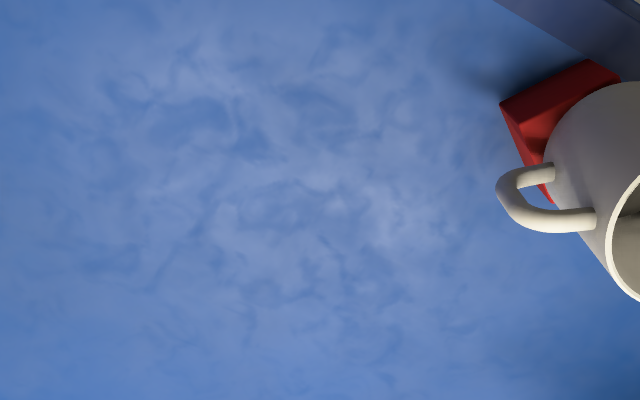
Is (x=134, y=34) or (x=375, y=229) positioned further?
(x=375, y=229)

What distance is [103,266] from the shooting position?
429mm

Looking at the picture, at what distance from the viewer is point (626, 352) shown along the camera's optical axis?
479 millimetres

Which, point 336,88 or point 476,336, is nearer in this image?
point 336,88

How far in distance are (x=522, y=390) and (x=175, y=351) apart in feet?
0.911

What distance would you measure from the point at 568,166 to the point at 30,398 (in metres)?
0.429

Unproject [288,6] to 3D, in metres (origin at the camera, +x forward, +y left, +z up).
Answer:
(0.354, 0.018, 0.112)

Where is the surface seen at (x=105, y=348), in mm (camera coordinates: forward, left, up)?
(461, 162, -112)

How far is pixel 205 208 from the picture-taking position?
0.411 metres

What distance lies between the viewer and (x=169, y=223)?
41.5 centimetres

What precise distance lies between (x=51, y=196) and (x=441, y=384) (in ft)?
1.062

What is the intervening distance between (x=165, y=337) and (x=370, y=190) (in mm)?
192

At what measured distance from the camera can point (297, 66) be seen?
0.370 meters

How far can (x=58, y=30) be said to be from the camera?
0.356m

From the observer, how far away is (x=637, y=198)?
36.6 cm

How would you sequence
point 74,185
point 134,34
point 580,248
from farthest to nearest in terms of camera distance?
1. point 580,248
2. point 74,185
3. point 134,34

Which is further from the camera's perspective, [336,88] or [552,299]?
[552,299]

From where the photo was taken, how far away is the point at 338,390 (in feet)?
1.598

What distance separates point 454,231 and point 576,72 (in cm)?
13.0

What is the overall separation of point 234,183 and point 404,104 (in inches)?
4.79

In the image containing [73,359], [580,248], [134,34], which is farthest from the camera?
[73,359]

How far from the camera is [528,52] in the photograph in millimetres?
371

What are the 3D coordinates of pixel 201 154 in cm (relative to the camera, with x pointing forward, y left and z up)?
(39.3, 7.6, 2.9)
